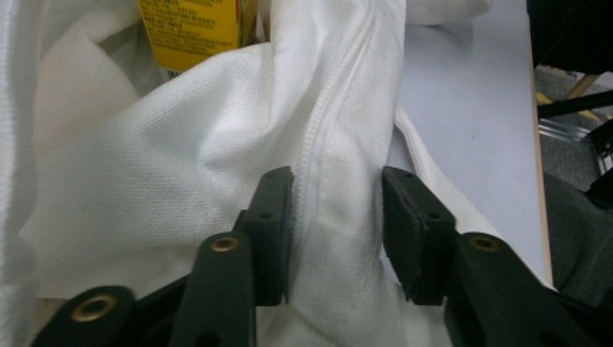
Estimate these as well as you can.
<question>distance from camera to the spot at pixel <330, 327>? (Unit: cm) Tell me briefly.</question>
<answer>Somewhere near 8.4 cm.</answer>
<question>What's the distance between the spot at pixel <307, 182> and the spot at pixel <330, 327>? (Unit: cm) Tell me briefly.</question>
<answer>It's about 4.0 cm.</answer>
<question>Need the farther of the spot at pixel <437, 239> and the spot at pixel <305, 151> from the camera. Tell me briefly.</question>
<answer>The spot at pixel <305, 151>, it's more distant.</answer>
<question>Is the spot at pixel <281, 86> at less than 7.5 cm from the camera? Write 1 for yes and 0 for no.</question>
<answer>0</answer>
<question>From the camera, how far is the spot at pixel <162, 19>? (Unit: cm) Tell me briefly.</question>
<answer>13.0 cm or so.</answer>
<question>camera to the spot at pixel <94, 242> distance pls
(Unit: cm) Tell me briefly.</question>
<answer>I'd say 8.6 cm.</answer>
